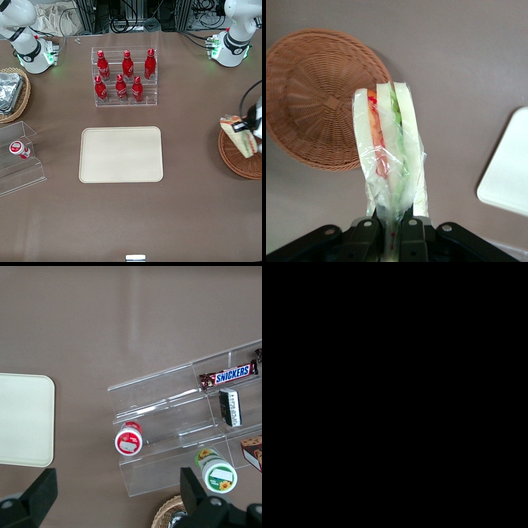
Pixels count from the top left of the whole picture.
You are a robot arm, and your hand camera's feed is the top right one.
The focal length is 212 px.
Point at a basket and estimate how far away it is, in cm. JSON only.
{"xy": [310, 104], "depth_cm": 47.3}
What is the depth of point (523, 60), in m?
0.465
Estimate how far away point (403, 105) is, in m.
0.143
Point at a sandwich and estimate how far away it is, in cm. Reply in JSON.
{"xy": [388, 153], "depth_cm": 13.1}
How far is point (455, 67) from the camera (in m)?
0.467
